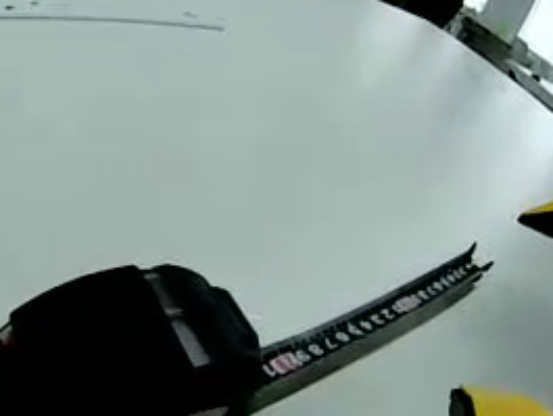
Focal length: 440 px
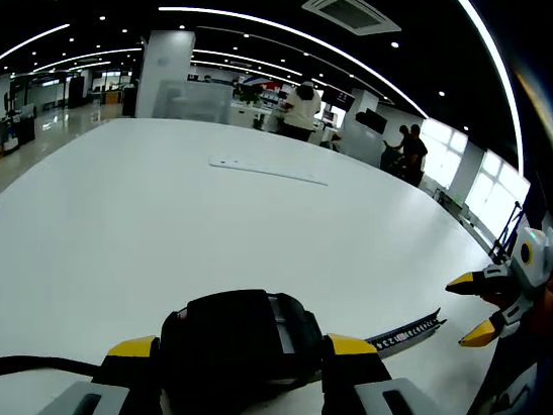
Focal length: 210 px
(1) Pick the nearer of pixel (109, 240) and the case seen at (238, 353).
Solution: The case seen at (238, 353).
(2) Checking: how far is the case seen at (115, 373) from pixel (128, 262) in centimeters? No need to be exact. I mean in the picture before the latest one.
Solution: 12 cm.
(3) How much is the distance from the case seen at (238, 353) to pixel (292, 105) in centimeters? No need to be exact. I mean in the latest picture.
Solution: 306 cm.
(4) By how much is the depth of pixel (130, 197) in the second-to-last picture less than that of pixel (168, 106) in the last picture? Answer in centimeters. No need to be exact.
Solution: 83 cm.
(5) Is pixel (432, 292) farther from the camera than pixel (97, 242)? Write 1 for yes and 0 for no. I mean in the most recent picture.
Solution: 1
